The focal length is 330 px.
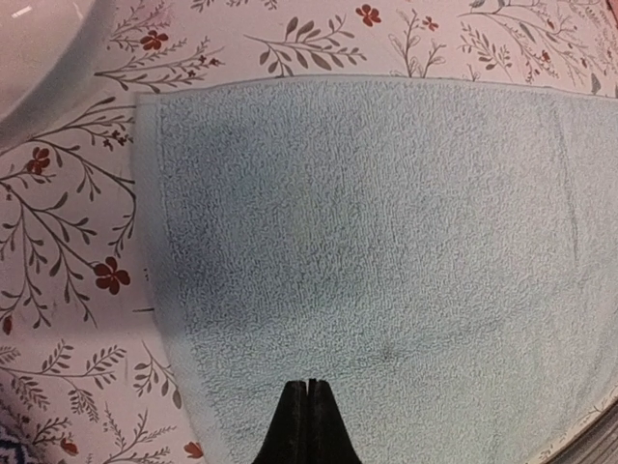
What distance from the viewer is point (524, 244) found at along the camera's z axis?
190 millimetres

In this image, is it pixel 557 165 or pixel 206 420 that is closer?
pixel 206 420

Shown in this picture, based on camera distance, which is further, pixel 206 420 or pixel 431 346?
pixel 431 346

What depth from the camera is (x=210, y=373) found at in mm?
149

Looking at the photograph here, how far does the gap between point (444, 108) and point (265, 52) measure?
0.110 meters

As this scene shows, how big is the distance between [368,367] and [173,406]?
0.348 ft

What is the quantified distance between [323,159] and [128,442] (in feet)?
0.621

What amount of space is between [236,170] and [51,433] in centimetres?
19.1

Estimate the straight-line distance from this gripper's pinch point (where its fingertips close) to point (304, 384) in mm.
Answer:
69

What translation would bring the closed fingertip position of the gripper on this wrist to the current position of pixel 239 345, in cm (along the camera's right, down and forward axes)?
(-3.3, 0.6, 5.9)

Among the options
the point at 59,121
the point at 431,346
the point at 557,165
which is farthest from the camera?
the point at 557,165

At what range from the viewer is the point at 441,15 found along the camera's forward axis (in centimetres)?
18.3

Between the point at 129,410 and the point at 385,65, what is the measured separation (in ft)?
0.787

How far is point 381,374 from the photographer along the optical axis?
0.167 meters

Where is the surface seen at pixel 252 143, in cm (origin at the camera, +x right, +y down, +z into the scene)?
(-2.6, -4.1, 15.6)

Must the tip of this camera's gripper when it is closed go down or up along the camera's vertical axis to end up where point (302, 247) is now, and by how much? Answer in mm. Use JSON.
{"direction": "up", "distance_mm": 42}

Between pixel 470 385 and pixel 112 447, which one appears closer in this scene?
pixel 112 447

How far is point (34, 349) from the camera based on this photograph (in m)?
0.129

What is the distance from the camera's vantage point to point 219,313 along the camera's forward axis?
15.1 centimetres

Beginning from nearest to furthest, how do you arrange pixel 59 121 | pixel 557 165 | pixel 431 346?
1. pixel 59 121
2. pixel 431 346
3. pixel 557 165

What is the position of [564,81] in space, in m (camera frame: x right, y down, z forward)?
(0.229, -0.129, 0.210)

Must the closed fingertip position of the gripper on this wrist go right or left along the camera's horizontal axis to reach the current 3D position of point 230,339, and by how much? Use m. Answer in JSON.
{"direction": "left", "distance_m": 0.037}

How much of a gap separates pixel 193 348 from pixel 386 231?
4.52 inches

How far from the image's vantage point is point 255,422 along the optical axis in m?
0.152

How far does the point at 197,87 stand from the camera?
152 mm

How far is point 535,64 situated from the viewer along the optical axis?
7.94 inches

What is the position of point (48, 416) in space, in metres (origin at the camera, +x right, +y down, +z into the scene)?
(-0.149, 0.109, 0.128)
